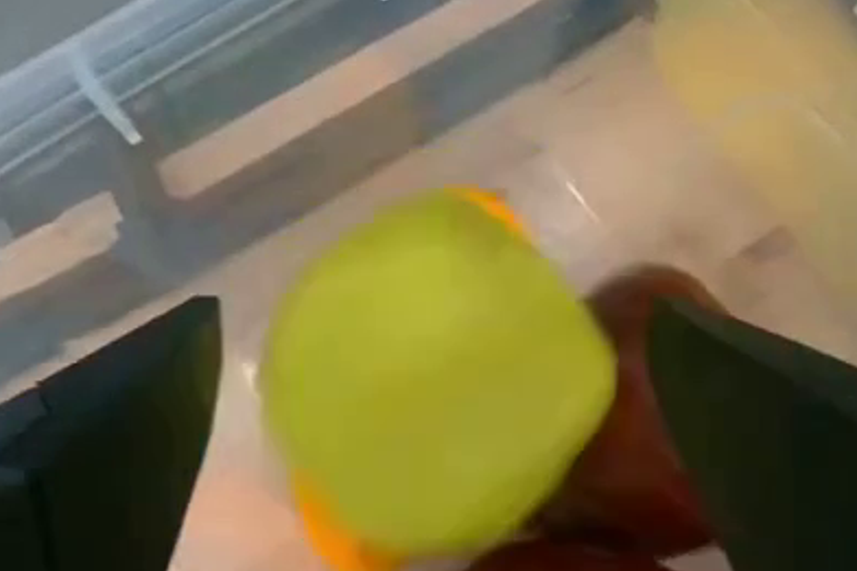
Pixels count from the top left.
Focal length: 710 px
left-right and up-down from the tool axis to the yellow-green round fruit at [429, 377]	right: 0.4 cm, down: 5.5 cm
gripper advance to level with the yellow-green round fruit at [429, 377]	6.8 cm
